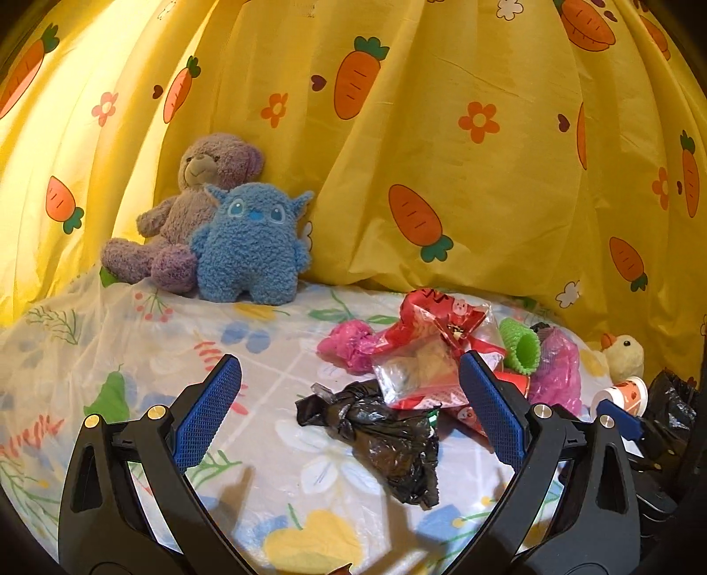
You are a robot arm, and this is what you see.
Estimate, in the real 3D scene, the distance from the spot at pixel (521, 172) to the spot at pixel (464, 486).
Answer:
About 0.444 m.
What depth does the camera see the spot at pixel (521, 172) at?
Answer:
About 0.355 m.
How far does the spot at pixel (354, 358) lie from the point of view of this shot?
Answer:
About 0.289 m.
What depth would a depth sensor at the camera report for the spot at pixel (433, 427)?
Answer:
About 0.168 m.
Tell me the distance between the spot at pixel (325, 291) and the spot at pixel (391, 476).
Answer:
About 0.343 m.
What's the range from the camera to the spot at pixel (154, 334)?
Answer:
About 0.267 m.
I want to know how far the spot at pixel (464, 486) is from the camera.
Answer:
About 0.162 m.
Quick one: depth of the spot at pixel (325, 291)?
Answer:
About 0.468 m.
